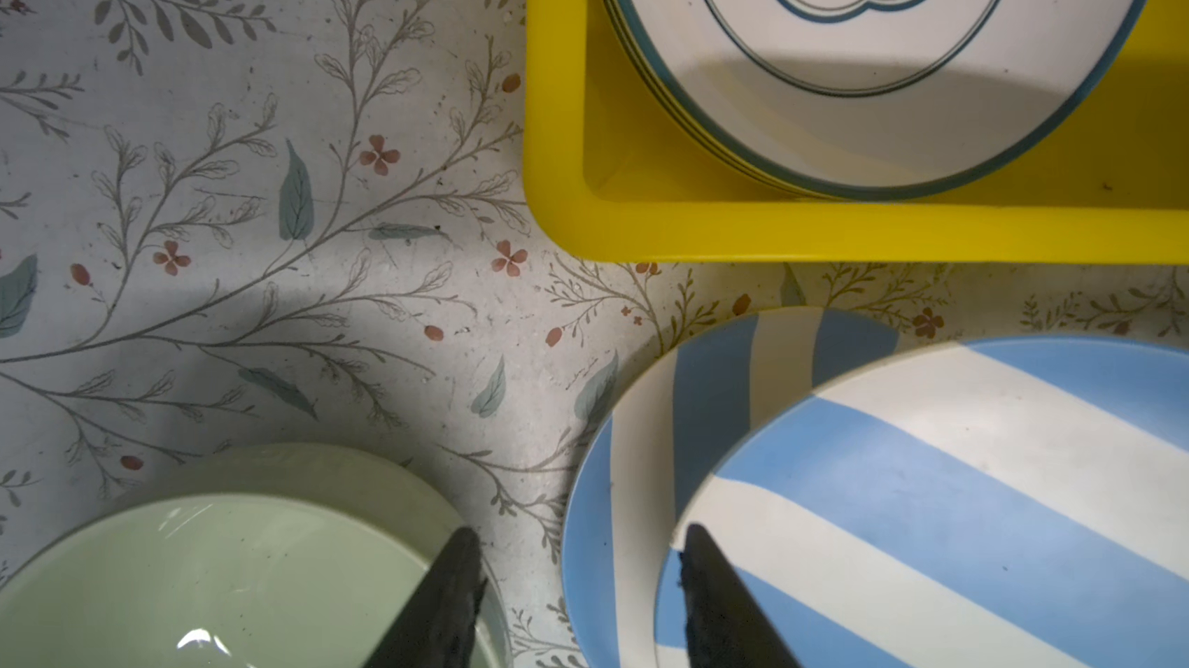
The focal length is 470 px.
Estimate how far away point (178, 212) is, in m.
0.179
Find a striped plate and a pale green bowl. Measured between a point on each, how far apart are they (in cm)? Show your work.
Striped plate: at (718, 387), depth ~ 20.1 cm
Pale green bowl: at (228, 594), depth ~ 19.7 cm
Difference across the image ~ 22.1 cm
Depth difference = 20.1 - 19.7 = 0.4 cm
Total distance = sqrt(difference across the image**2 + depth difference**2) = sqrt(22.1**2 + 0.4**2) = 22.1 cm
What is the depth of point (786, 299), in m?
0.209
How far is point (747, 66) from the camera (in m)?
0.164
